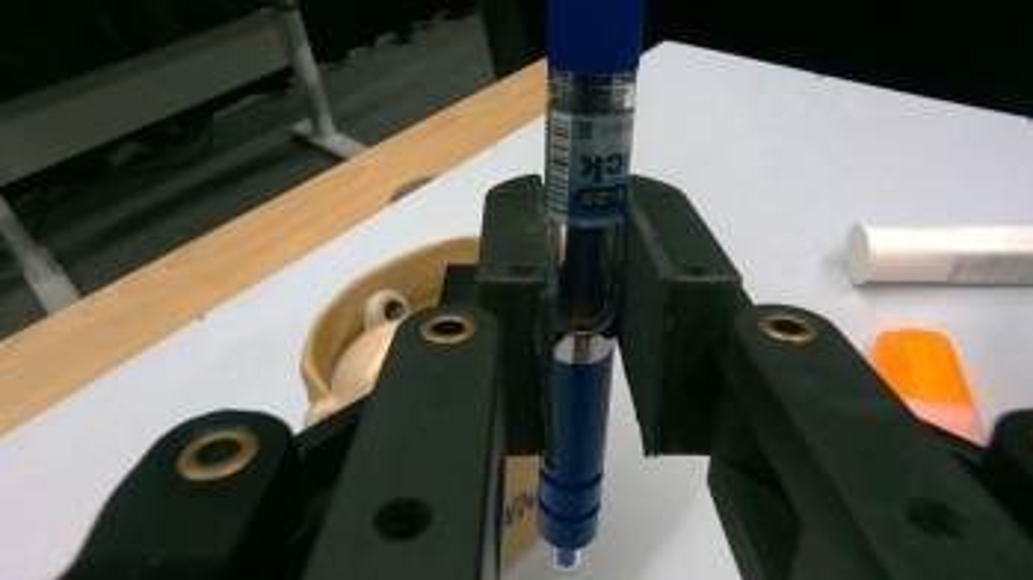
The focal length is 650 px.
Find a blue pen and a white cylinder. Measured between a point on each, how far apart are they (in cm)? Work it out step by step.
Blue pen: pixel (605, 31), depth ≈ 7.8 cm
White cylinder: pixel (948, 253), depth ≈ 26.5 cm
Gap across the image ≈ 16.6 cm
Depth gap = 26.5 − 7.8 = 18.7 cm
Distance = √(gap across the image² + depth gap²) = √(16.6² + 18.7²) = 25.0 cm
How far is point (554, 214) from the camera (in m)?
0.091
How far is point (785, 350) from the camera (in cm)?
7.1
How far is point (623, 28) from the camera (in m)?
0.078
